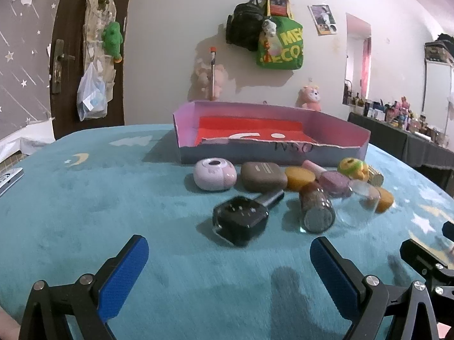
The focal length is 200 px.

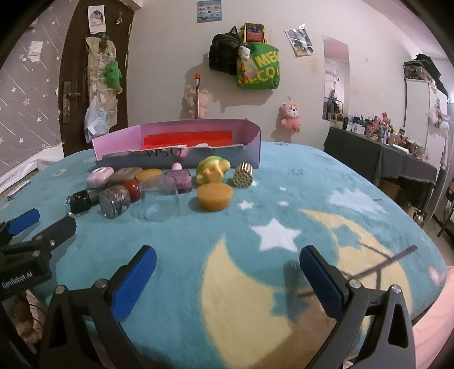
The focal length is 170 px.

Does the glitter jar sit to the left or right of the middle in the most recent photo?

left

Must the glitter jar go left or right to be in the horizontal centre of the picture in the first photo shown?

left

